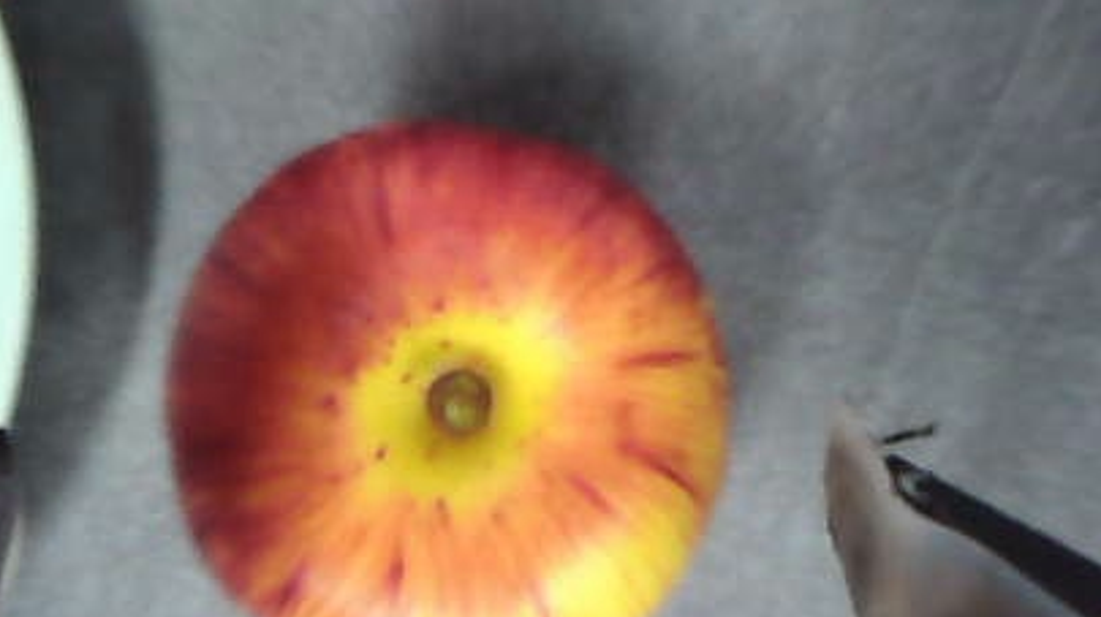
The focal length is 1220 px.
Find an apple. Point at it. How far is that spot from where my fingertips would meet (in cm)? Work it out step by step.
Where the fingertips would meet: pixel (431, 463), depth ≈ 13.4 cm
Apple: pixel (449, 387), depth ≈ 13.9 cm
Forward = object depth − fingertip depth = 13.9 − 13.4 = 0.5 cm
Right of the fingertips ≈ 0.2 cm
Down from the fingertips ≈ -0.8 cm
Distance = √(forward² + right² + down²) = √(0.5² + 0.2² + (-0.8)²) = 1.0 cm
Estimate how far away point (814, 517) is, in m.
0.189
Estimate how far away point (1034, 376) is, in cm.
18.5
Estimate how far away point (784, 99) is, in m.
0.193
